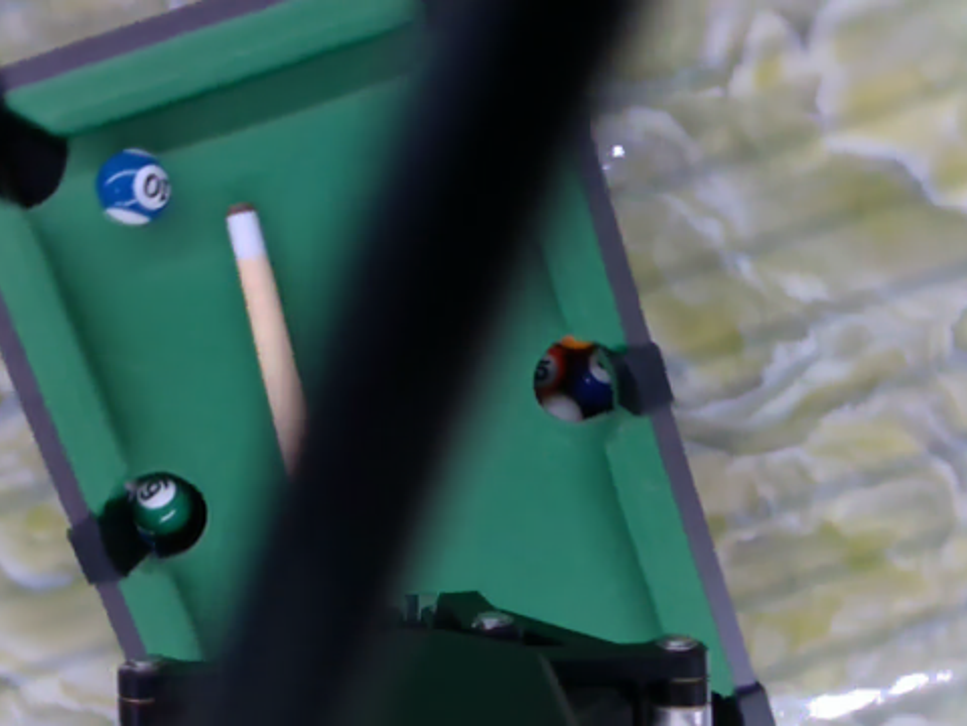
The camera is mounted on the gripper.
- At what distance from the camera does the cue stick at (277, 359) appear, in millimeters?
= 340
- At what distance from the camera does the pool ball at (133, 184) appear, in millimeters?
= 321
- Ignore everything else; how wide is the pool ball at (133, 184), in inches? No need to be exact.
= 1
